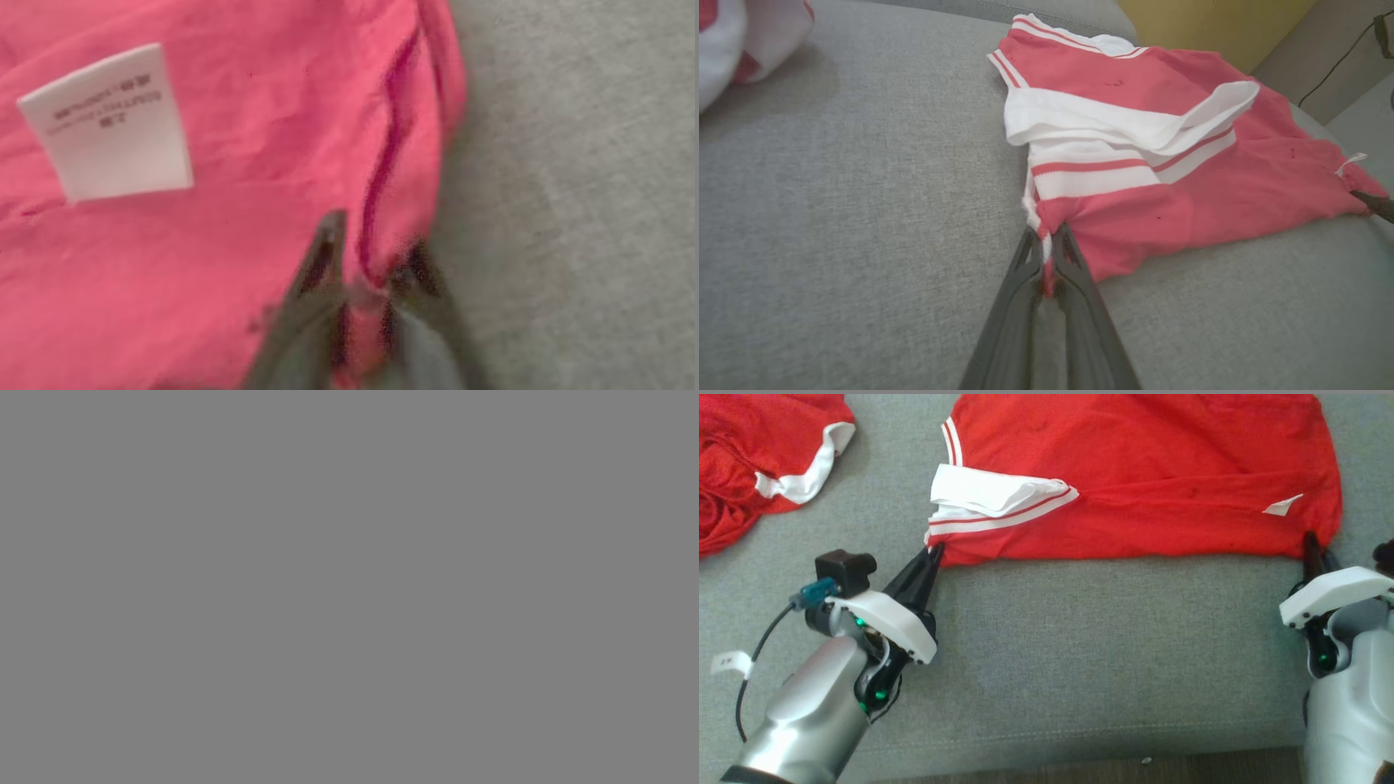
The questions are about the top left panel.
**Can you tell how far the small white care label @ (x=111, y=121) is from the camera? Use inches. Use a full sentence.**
Looking through the camera, the small white care label @ (x=111, y=121) is about 3.9 inches away.

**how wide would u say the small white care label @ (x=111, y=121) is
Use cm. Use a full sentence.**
The width of the small white care label @ (x=111, y=121) is 2.7 centimeters.

